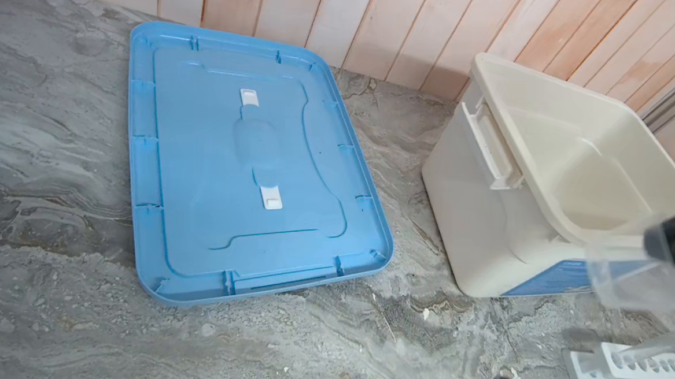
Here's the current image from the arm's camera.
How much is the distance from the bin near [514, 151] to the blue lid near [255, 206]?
0.259 m

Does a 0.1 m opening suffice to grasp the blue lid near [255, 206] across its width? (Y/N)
N

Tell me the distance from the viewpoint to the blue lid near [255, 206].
0.394 m

